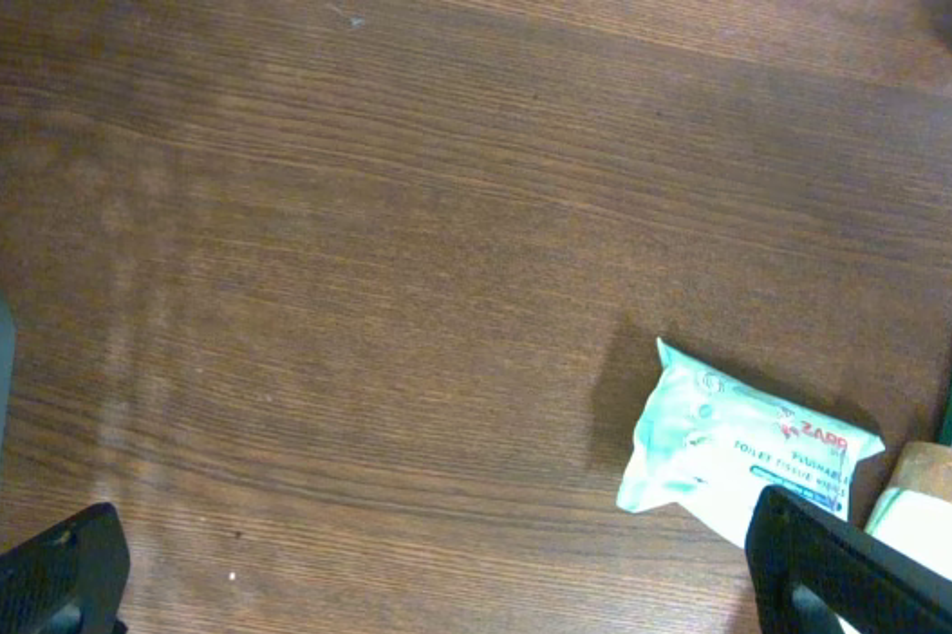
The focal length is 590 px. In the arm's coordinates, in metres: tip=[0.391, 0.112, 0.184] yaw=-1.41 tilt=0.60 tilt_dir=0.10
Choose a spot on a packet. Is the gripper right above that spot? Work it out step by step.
Packet: at (730, 441)
Where the gripper would land: (404, 452)
Offset right in the picture ≈ 0.148 m
Offset up in the picture ≈ 0.007 m
Picture right, in the arm's axes = (cos(yaw), sin(yaw)) = (cos(-1.41), sin(-1.41)) = (0.160, -0.987)
Picture up, in the arm's axes = (-sin(yaw), cos(yaw)) = (0.987, 0.160)
Move = offset right · picture right + offset up · picture up = 0.148 · (0.160, -0.987) + 0.007 · (0.987, 0.160) = (0.031, -0.145) m
New position = tip + move = (0.391, 0.112) + (0.031, -0.145) = (0.422, -0.033) m
Length of the move = √(0.031² + (-0.145)²) = 0.148 m
Lined up (within 0.02 m)? 0.148 ≥ 0.02, so no
